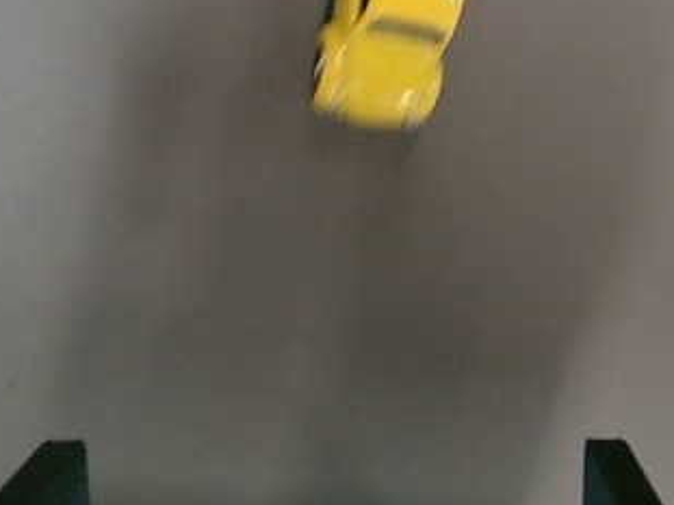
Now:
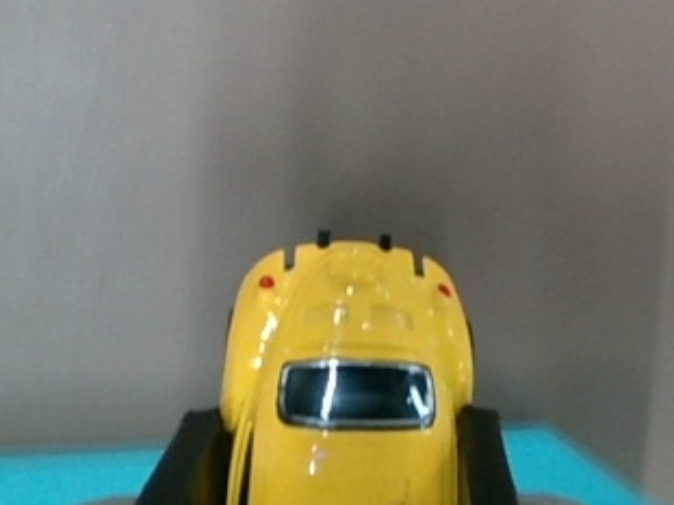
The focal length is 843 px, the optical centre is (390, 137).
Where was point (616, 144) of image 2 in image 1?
[532, 307]
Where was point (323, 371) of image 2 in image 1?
out of view
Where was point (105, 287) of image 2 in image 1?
[13, 395]
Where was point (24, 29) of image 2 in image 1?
out of view
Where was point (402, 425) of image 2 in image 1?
out of view
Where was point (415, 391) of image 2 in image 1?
out of view
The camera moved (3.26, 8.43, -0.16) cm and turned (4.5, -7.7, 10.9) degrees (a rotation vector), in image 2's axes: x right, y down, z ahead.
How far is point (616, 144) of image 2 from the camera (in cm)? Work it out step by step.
Match in image 1: (532, 307)
Lens distortion: small
With the camera's turn undone = (532, 307) rotated by (-4.5, 7.7, -10.9) degrees = (693, 341)
Disparity in y = 341 - 144 = 197 px
Pixels from centre = 341 - 137 = 204 px
Depth = (focal length * move down - pixels from centre * move ahead) / disparity = (843 * 8.43 - 204 * (-0.16)) / 197 = (7106.49 - (-32.64)) / 197 = 7139.13 / 197 = 36.2 cm
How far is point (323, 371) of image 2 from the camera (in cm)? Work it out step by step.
Match in image 1: out of view, so can't triangulate
Depth by eye ~ 14.5 cm
